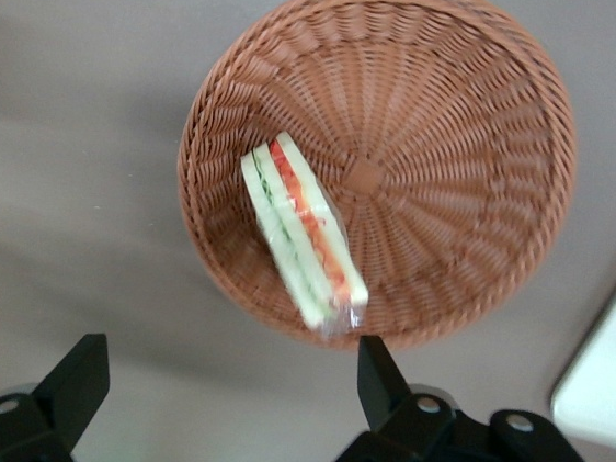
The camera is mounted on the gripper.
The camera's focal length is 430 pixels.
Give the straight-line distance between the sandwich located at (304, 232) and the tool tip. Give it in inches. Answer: 5.7 inches
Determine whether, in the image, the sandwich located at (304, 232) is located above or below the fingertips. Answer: above
